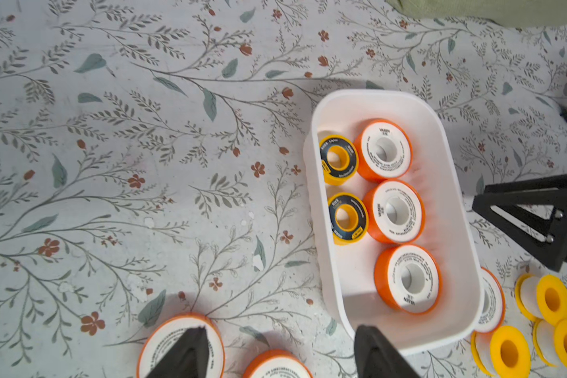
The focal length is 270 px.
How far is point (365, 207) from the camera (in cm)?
31.1
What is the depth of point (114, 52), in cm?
29.3
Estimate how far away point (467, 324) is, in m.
0.264
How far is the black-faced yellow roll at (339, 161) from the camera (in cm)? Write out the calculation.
Real size ≈ 5.5 cm
Edges: (335, 134), (343, 182)
Size in the image = sqrt((343 - 335)^2 + (182 - 134)^2) = 49 px
Distance = focal length * real size / size in the image = 270 * 5.5 / 49 = 30.3 cm
